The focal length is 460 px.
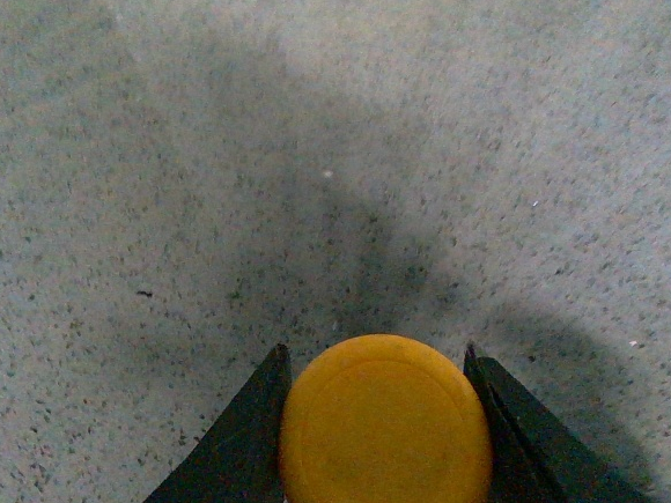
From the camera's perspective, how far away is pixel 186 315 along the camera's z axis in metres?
0.178

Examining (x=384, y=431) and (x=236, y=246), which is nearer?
(x=384, y=431)

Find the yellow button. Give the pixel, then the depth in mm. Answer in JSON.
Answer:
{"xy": [386, 435], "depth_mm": 77}

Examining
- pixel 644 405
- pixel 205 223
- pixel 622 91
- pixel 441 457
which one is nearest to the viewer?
pixel 441 457

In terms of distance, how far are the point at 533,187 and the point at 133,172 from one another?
0.183 meters

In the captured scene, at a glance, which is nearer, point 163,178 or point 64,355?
point 64,355

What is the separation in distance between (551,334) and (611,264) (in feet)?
0.144

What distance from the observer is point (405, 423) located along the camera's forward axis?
0.078 metres

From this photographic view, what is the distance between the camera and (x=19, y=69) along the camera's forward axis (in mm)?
245

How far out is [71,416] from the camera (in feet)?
0.520

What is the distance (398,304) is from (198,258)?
0.275 ft

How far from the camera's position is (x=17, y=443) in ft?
0.504

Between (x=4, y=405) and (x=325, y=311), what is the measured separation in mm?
119

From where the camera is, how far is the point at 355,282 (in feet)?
0.612

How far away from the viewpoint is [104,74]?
0.245 m

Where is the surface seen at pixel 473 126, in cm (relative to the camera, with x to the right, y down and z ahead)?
(6.8, -6.1, 22.8)

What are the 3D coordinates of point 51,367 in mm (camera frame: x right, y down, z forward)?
(-105, 43, 167)

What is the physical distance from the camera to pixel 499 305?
18.2cm
